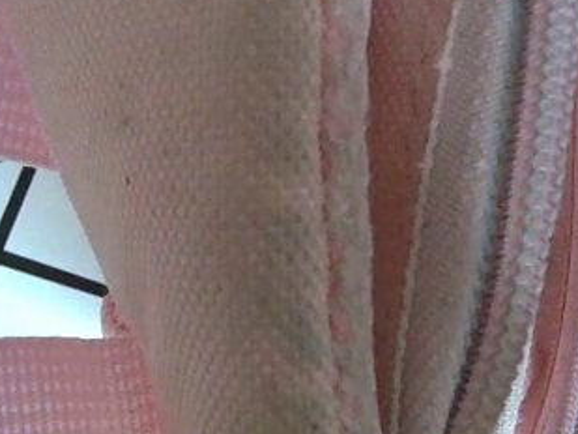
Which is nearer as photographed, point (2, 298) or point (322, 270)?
point (322, 270)

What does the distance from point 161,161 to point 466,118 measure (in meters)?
0.033

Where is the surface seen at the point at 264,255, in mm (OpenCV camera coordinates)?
(-2, 4, 70)

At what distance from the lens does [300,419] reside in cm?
6.6

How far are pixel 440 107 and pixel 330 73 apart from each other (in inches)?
0.57

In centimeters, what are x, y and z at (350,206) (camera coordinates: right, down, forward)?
(0.6, -0.1, 7.3)

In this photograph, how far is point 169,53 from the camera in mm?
77

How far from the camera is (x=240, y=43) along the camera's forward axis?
73 mm

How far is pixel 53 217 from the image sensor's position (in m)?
0.202

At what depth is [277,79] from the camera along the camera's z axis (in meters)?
0.071

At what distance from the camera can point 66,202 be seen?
0.204 metres

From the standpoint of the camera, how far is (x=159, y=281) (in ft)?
0.249

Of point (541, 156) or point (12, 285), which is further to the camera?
point (12, 285)

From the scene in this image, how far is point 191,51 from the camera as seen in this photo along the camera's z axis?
7.5 centimetres

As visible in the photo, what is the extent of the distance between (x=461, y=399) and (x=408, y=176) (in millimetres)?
24

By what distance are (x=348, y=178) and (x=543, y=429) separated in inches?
2.60

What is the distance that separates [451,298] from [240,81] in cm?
3.2

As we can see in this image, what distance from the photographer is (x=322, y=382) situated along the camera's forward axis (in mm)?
67

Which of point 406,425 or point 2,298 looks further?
point 2,298

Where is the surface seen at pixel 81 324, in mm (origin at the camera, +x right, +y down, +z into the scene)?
(-60, 31, 214)

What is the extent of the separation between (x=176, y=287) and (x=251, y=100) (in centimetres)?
2.0
